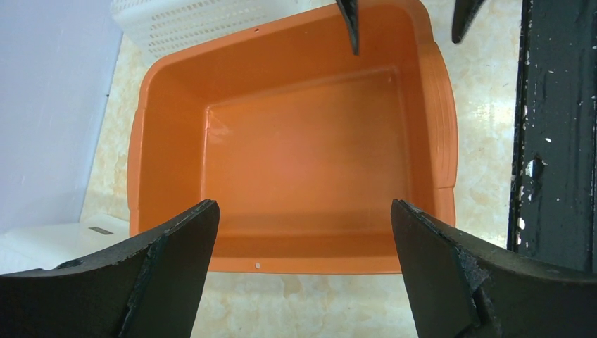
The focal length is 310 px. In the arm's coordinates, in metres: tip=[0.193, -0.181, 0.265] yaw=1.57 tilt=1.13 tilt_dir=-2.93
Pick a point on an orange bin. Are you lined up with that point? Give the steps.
Orange bin: pixel (297, 130)
Where the gripper would land, going straight down: (386, 224)
Gap right in the image ≈ -0.117 m
Gap up in the image ≈ 0.135 m
Image right, in the arm's axes = (cos(yaw), sin(yaw)) = (cos(1.57), sin(1.57)) = (0.001, 1.000)
Image up, in the arm's axes = (-sin(yaw), cos(yaw)) = (-1.000, 0.001)
Move = gap right · image right + gap up · image up = -0.117 · (0.001, 1.000) + 0.135 · (-1.000, 0.001) = (-0.135, -0.117) m
New position = tip + move = (0.193, -0.181) + (-0.135, -0.117) = (0.058, -0.298) m
Length of the move = √((-0.135)² + (-0.117)²) = 0.179 m
Lined up (within 0.02 m)? 0.179 ≥ 0.02, so no
